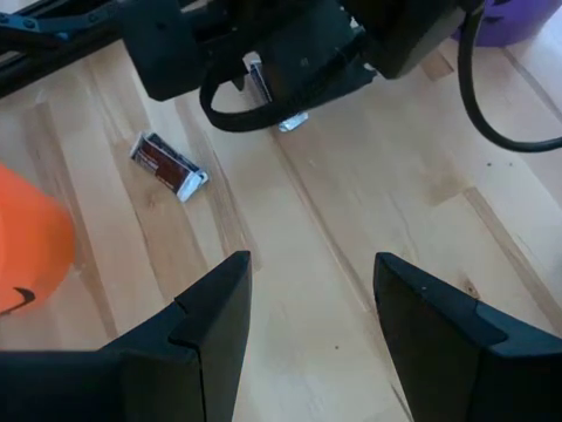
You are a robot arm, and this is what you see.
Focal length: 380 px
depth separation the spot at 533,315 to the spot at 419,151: 4.7 centimeters
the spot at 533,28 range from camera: 31.1 centimeters
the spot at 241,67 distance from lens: 25.2 centimeters
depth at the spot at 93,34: 37.7 centimeters
